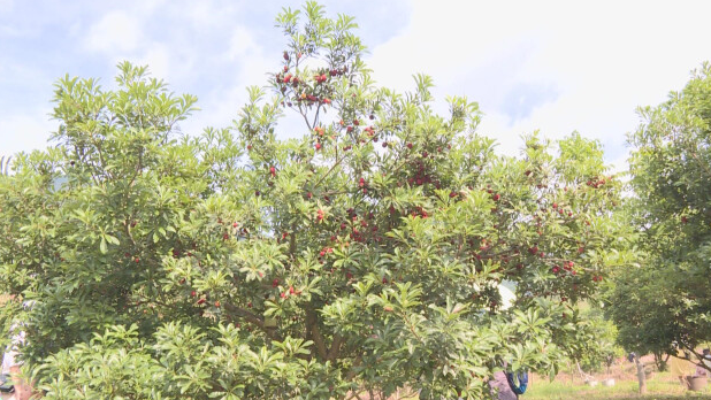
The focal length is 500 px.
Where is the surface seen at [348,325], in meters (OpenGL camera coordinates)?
(-0.08, -1.36, -5.39)

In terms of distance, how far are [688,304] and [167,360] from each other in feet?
40.9

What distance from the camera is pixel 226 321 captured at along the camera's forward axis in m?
6.75

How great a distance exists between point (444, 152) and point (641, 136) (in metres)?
7.19

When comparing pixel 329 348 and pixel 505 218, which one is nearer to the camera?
pixel 505 218

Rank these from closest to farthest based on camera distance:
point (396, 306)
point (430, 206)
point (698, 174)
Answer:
point (396, 306) < point (430, 206) < point (698, 174)

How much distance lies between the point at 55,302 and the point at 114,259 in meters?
0.85

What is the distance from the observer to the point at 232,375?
507 cm

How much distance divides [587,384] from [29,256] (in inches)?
1306

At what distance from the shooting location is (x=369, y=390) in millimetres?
7555

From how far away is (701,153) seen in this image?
977 centimetres

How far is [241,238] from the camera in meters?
6.02

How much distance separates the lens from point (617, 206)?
348 inches

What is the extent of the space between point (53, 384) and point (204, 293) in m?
1.75

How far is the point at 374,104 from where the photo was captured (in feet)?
22.9

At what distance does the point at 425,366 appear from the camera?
17.1 ft

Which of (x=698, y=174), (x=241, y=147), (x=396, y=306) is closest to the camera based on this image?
(x=396, y=306)

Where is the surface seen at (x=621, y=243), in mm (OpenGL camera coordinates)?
(3440, -557, -6441)

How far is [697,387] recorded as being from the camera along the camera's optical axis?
22375 millimetres

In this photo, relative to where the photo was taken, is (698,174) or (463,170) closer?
(463,170)

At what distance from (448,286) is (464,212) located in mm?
851

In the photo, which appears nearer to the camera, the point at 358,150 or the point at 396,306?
the point at 396,306

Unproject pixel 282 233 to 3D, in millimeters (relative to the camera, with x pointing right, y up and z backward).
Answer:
(-910, -422, -6211)
